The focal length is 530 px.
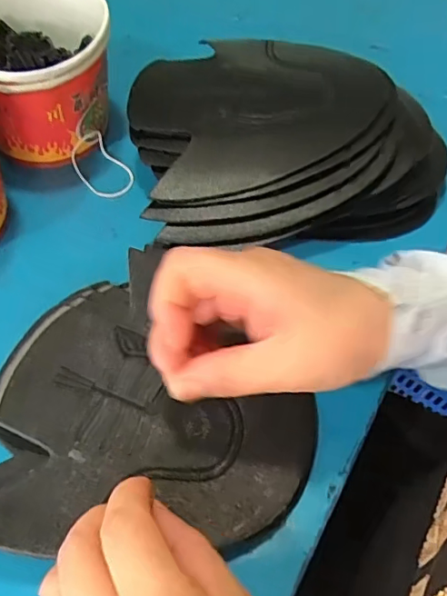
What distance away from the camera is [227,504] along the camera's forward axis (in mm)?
266

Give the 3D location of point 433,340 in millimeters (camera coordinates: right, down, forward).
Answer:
(100, 20, 257)

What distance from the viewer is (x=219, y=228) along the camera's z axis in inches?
13.97

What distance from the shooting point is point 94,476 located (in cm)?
26.6

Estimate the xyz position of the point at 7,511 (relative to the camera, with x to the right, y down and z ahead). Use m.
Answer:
(-0.105, 0.104, 0.247)

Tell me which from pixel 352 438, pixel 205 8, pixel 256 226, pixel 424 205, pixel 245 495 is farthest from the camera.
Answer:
pixel 205 8

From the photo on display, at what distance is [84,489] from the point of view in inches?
10.26

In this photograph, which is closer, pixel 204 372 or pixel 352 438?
pixel 204 372

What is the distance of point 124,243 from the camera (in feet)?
1.265

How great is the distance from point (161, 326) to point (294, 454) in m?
0.108

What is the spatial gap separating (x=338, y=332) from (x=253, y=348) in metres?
0.039

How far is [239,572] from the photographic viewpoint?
0.265 metres

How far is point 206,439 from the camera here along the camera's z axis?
0.285 meters

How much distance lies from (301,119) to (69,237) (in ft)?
0.608

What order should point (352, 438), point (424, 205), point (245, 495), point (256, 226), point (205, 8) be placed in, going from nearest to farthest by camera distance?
point (245, 495) → point (352, 438) → point (256, 226) → point (424, 205) → point (205, 8)

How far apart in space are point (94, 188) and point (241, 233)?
0.424 ft

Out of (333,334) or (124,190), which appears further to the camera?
(124,190)

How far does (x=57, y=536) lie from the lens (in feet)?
0.800

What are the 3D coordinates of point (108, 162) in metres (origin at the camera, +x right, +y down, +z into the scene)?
(-0.091, -0.107, 0.419)

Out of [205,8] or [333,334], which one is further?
[205,8]

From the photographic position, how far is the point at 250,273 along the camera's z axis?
231mm

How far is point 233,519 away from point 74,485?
8.3cm

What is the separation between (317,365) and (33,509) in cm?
15.5
